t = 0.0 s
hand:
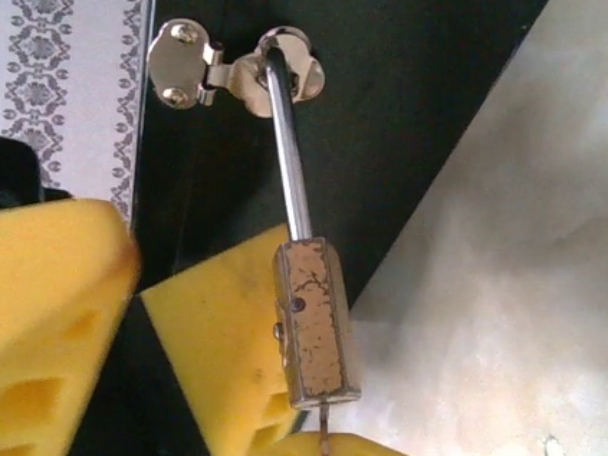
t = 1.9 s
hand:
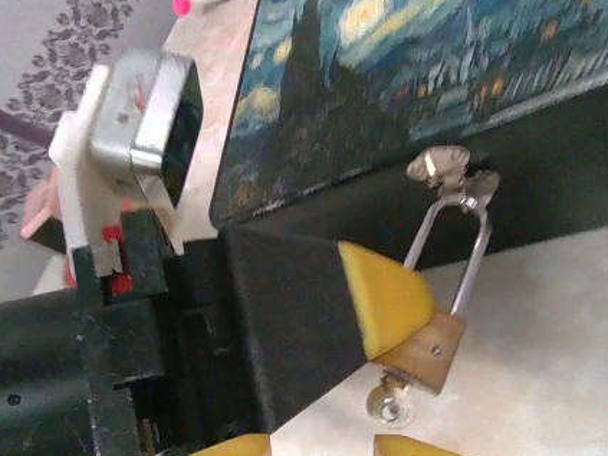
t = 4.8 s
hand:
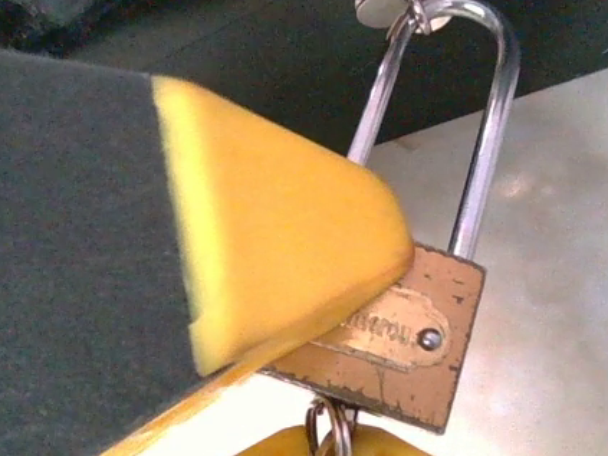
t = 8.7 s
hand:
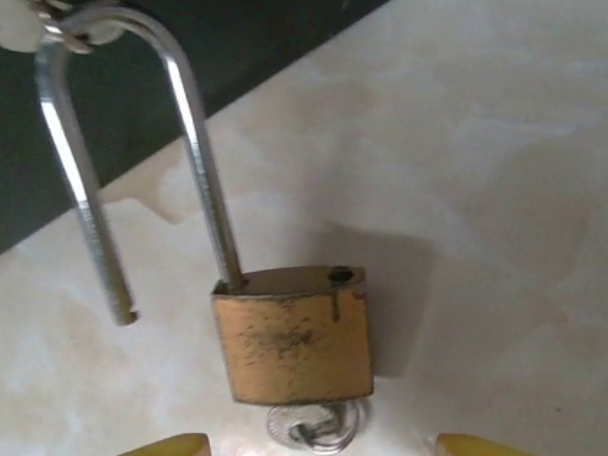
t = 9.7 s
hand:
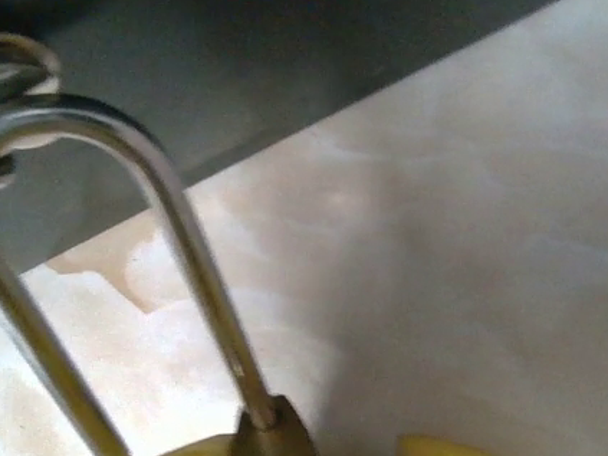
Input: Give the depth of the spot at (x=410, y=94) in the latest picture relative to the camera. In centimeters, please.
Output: 9.4 cm
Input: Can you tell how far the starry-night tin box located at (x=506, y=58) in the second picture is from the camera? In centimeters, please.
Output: 18.6 cm
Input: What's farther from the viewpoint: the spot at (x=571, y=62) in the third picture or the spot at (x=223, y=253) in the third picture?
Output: the spot at (x=571, y=62) in the third picture
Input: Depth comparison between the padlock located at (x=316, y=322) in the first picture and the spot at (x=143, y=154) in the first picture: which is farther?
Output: the spot at (x=143, y=154) in the first picture
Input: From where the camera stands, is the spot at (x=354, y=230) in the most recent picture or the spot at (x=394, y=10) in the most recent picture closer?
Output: the spot at (x=394, y=10) in the most recent picture
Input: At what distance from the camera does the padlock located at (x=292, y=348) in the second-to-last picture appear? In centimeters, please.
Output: 10.8 cm
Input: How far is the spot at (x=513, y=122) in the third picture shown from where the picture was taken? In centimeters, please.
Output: 14.9 cm
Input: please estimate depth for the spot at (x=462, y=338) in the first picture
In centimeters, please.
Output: 15.1 cm
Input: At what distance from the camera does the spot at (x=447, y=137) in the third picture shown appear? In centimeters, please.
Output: 15.8 cm
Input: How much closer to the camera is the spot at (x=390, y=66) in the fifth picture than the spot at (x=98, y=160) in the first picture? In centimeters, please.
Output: 65.5 cm
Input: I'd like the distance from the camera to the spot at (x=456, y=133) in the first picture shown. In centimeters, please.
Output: 15.7 cm
